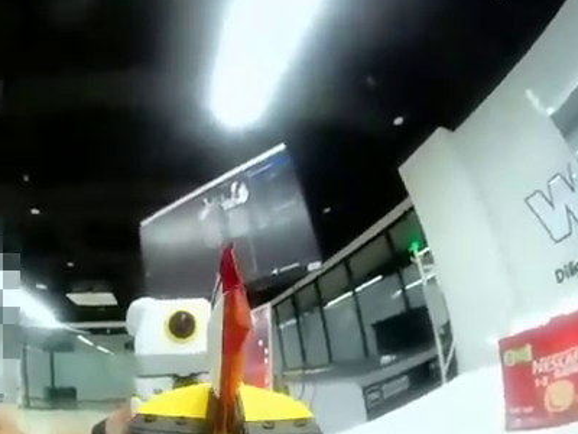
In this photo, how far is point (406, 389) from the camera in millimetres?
2028

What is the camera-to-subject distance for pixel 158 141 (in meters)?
2.158

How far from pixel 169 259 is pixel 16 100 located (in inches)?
74.18

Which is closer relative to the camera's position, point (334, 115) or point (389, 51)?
point (389, 51)

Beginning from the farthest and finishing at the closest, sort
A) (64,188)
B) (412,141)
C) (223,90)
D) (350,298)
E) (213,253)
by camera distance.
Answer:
(350,298), (412,141), (64,188), (223,90), (213,253)

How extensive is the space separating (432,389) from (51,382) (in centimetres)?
547.7

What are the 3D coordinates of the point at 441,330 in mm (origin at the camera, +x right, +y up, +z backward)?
(1312, -883, -2194)

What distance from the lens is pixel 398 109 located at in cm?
238.1

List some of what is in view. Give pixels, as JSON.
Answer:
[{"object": "Nescafe box", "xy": [558, 362]}]

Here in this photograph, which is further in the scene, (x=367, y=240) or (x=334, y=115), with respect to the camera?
(x=367, y=240)

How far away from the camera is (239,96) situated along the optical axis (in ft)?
5.970

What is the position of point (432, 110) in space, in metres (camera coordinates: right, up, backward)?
(1.335, 0.957, -2.434)

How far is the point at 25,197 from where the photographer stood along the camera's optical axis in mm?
2111

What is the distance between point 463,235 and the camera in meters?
2.361

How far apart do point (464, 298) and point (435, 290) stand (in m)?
0.362

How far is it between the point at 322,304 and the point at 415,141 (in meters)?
3.138

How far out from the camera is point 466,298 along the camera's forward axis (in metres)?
2.263

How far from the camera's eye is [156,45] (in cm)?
155.4
